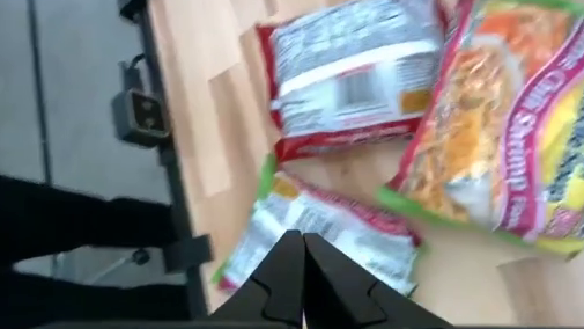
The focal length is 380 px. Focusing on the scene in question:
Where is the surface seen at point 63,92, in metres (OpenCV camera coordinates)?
(-1.178, -0.372, 1.875)

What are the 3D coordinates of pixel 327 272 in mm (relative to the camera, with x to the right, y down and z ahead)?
(7, 22, 78)

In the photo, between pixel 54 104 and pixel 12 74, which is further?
pixel 12 74

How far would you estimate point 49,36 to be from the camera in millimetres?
2002

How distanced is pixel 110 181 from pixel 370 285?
5.787 ft

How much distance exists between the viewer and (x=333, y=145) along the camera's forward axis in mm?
276

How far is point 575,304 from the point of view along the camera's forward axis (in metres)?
0.23

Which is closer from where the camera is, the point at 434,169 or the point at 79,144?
the point at 434,169

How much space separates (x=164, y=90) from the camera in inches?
15.51

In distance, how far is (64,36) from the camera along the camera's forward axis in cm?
194.1

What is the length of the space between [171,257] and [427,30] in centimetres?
28.4

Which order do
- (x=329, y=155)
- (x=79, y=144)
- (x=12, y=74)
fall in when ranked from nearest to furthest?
(x=329, y=155), (x=79, y=144), (x=12, y=74)

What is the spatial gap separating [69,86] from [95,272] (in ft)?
3.17

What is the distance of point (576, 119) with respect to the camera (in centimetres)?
20.8

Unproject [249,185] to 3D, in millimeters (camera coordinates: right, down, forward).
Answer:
(-39, 19, 334)

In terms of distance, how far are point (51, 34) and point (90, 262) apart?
4.257 feet

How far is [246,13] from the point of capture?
1.186ft

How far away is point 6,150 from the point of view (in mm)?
2042

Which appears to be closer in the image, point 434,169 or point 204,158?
point 434,169

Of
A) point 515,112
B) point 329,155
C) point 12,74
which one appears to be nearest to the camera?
point 515,112

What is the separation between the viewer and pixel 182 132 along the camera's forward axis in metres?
0.38

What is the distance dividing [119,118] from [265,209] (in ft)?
0.55

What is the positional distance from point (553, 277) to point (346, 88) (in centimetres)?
17.3
